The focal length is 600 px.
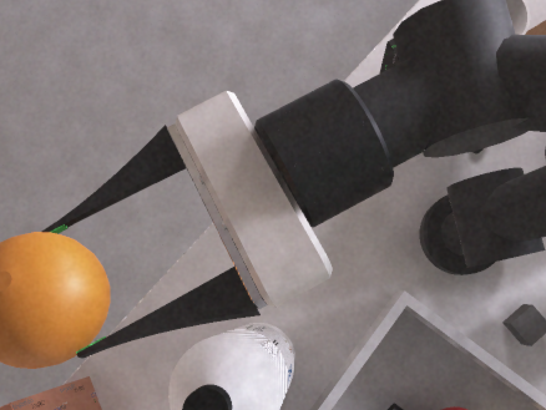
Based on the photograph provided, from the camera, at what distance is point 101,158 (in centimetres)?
163.8

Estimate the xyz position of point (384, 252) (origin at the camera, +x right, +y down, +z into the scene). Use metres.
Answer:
(0.132, 0.056, 0.700)

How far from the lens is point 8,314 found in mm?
319

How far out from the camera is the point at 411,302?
2.019 feet

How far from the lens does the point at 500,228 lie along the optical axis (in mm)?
503

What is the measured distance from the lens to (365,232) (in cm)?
70.5

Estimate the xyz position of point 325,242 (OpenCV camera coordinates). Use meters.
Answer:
(0.063, 0.045, 0.708)

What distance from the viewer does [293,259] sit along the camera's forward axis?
32.5 cm

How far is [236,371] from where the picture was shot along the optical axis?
430mm

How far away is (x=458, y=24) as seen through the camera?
13.26 inches

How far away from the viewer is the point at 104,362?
709mm
